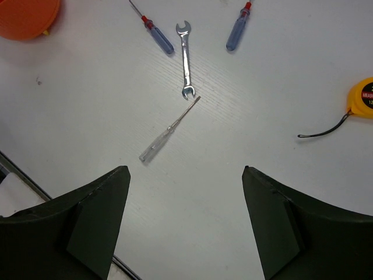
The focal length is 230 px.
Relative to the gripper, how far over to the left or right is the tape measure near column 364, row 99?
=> 24.3 cm to the right.
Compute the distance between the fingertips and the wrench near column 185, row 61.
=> 26.7 cm.
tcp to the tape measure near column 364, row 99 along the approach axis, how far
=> 16.2 cm.
